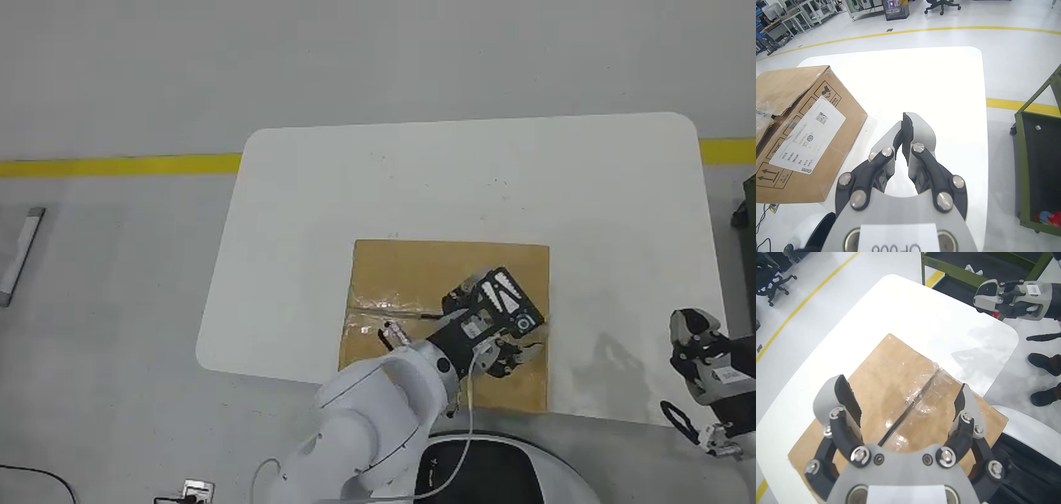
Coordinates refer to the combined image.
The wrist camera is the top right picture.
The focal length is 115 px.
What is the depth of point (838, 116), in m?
0.249
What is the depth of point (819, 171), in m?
0.223
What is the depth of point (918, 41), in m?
1.720
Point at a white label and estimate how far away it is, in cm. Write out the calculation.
Position in the image: (804, 134)
Edge pixels: (788, 169), (834, 106)
Span in pixels = √((834 − 788)² + (169 − 106)²) = 78 px
True span ≈ 13.1 cm
Distance from the camera = focal length × true span / span in pixels = 115 × 13.1 / 78 = 19.3 cm
